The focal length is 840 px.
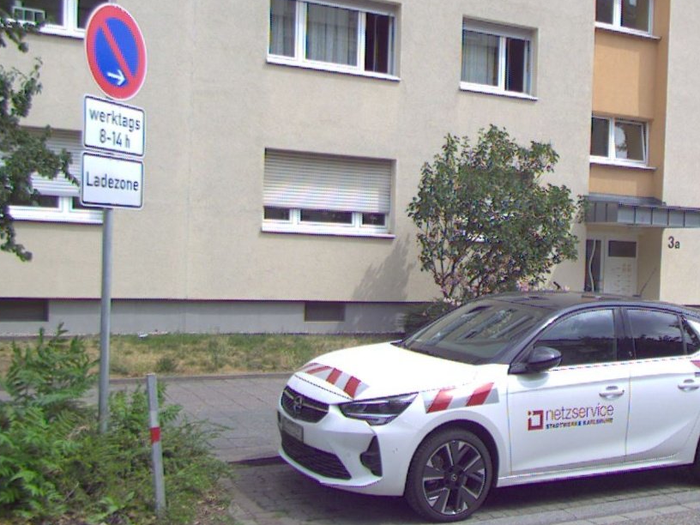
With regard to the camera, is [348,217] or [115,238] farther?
[348,217]

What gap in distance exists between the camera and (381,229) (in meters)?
15.6

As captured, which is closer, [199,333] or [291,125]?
[199,333]

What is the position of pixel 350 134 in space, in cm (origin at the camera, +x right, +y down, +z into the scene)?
(2, -221, 1528)

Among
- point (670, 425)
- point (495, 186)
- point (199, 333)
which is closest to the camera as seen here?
point (670, 425)

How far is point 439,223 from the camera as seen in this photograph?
52.3 feet

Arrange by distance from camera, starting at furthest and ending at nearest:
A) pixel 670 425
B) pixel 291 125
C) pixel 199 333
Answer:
pixel 291 125 → pixel 199 333 → pixel 670 425

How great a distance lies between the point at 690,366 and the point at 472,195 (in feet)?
27.0

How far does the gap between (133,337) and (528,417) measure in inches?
318

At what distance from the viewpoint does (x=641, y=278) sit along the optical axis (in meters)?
18.3

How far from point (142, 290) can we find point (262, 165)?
9.42 feet

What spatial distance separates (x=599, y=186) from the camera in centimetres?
1776

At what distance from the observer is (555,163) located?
1695 cm

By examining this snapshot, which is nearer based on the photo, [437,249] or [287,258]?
[437,249]

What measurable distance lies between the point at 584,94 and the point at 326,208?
5.96 m

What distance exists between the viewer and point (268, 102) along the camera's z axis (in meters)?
14.7

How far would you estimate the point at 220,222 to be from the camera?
47.3 feet

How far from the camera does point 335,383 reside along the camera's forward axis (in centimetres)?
563

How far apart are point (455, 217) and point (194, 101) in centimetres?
471

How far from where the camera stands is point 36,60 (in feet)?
43.7

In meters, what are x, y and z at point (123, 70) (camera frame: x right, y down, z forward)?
(-1.53, -1.26, 5.96)

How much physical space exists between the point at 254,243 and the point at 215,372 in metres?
4.31

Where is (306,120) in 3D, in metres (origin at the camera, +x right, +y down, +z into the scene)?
(-0.73, -2.38, 14.96)
